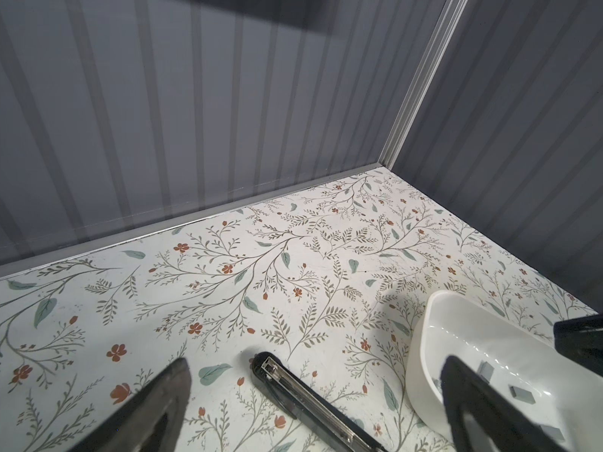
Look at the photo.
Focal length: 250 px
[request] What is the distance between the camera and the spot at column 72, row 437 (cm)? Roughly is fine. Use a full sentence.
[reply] Relative to the camera, the spot at column 72, row 437 sits at a depth of 22 cm.
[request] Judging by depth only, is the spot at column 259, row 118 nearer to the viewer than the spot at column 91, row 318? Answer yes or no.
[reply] no
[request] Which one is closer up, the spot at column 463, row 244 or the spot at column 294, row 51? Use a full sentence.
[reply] Of the two, the spot at column 463, row 244 and the spot at column 294, row 51, the one nearest the camera is the spot at column 294, row 51.
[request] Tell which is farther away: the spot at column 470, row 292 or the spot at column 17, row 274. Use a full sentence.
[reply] Comparing the spot at column 17, row 274 and the spot at column 470, row 292, the more distant object is the spot at column 470, row 292.
